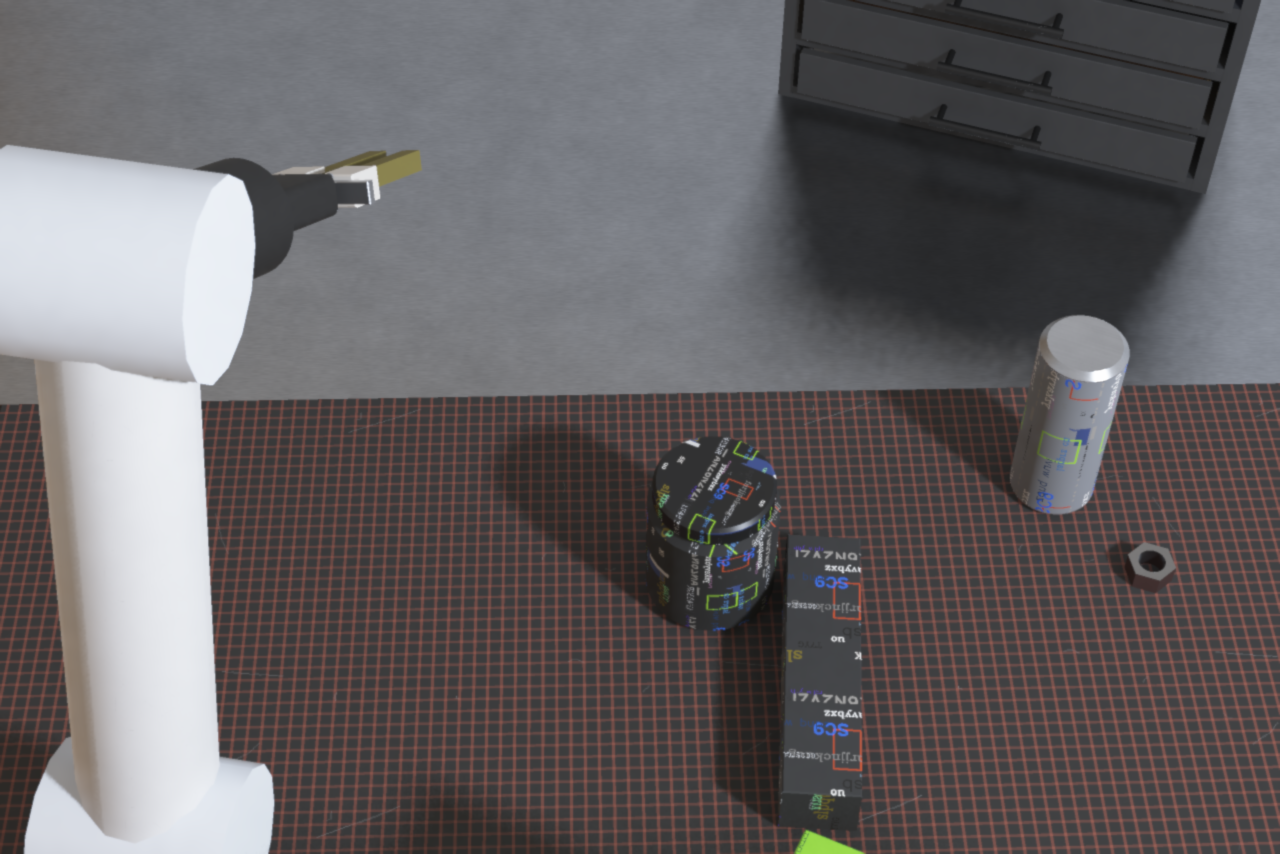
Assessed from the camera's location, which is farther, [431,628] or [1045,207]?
[1045,207]

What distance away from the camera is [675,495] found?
122.5cm

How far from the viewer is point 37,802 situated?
101.6cm

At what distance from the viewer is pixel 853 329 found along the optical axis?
2.365 meters

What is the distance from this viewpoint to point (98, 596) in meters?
0.935

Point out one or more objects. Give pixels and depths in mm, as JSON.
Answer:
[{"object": "jar", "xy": [712, 533], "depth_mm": 1210}, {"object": "can", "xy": [1068, 413], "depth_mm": 1266}]

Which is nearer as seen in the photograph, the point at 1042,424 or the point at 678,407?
the point at 1042,424

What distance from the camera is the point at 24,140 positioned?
2556 millimetres

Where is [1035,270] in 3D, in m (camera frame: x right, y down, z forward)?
(0.450, -0.178, 2.426)

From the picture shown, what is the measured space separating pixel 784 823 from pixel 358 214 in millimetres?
1426

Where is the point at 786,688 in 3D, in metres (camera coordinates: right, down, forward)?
(0.083, 0.149, 1.212)

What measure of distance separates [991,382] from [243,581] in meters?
1.196

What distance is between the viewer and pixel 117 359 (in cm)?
86.4

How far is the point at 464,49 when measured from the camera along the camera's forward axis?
2.670 meters

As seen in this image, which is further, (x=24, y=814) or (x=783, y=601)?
(x=783, y=601)

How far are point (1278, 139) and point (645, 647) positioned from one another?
1.579m

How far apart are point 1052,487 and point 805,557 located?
16.8 centimetres

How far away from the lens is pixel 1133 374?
2324 mm
